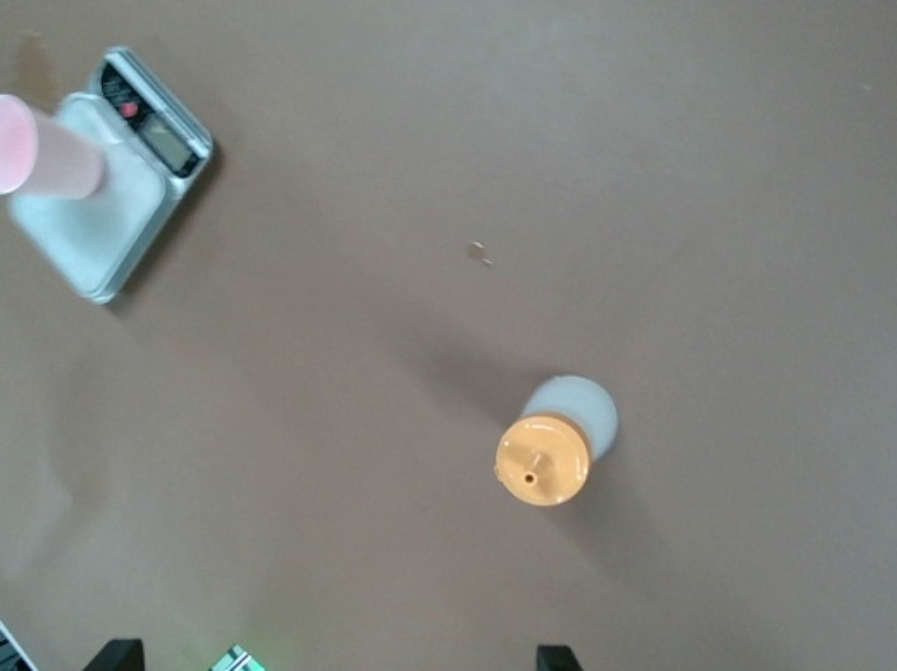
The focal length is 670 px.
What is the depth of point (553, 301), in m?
0.522
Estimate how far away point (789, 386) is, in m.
0.473
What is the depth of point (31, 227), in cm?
64.8
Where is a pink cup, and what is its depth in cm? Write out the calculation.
Position in the image: (19, 150)
Endpoints: (31, 192), (36, 110)
Span in pixels = √((36 - 31)² + (192 - 110)²) = 82 px
Physical span ≈ 6.5 cm
Depth = focal length · physical span / span in pixels = 670 · 6.5 / 82 = 53.1 cm
